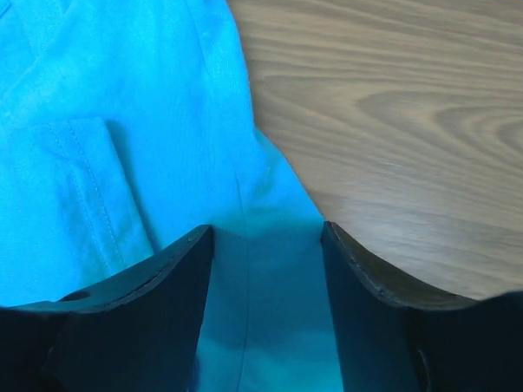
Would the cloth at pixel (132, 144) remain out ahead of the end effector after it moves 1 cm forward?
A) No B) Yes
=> B)
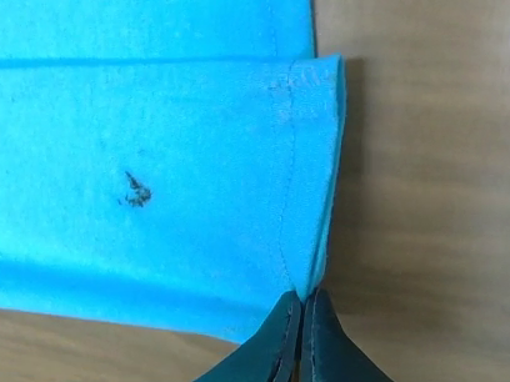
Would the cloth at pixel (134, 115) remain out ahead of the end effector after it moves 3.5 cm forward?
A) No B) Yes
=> B)
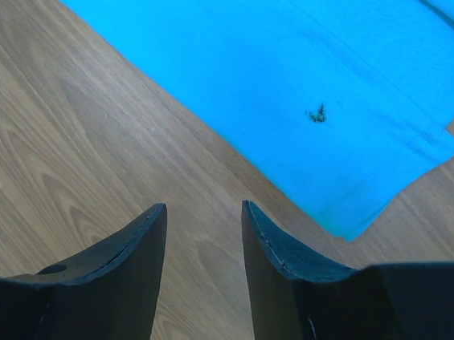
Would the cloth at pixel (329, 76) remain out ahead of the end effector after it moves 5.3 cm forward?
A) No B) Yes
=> B)
